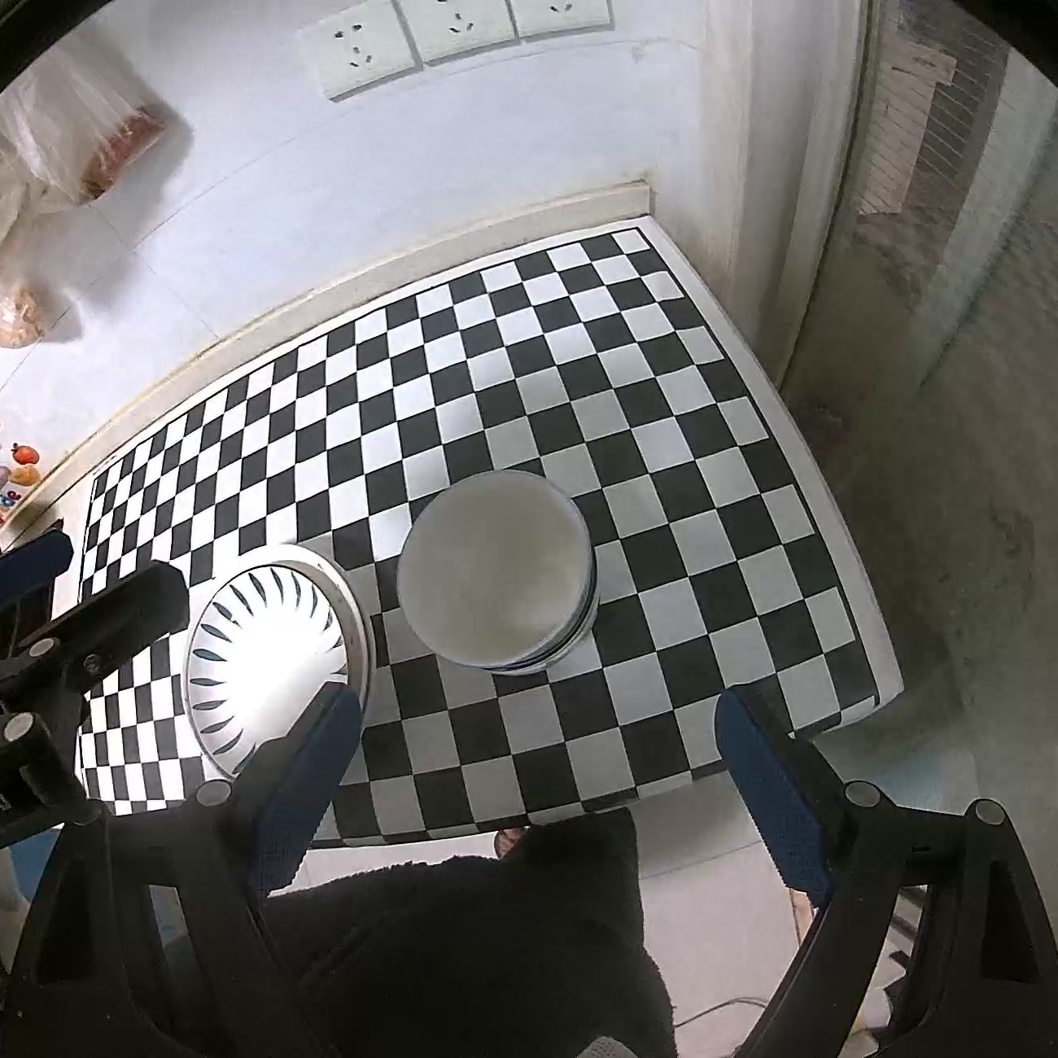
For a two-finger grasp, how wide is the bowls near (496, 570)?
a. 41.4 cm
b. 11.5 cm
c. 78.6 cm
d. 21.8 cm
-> b.
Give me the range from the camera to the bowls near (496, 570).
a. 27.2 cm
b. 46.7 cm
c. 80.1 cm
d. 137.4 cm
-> a.
